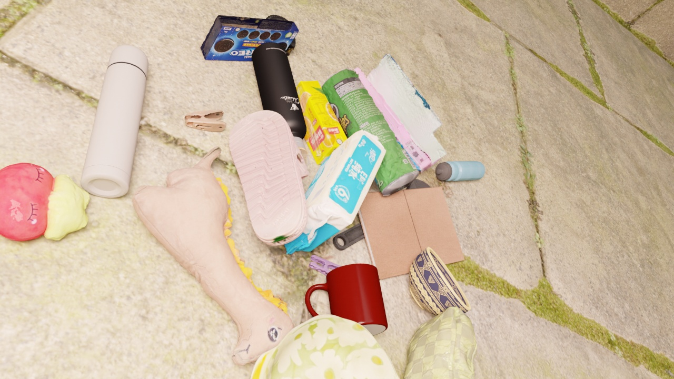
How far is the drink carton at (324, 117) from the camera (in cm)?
81.4
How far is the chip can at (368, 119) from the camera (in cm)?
81.3
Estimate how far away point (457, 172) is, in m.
0.963
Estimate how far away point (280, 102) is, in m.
0.754
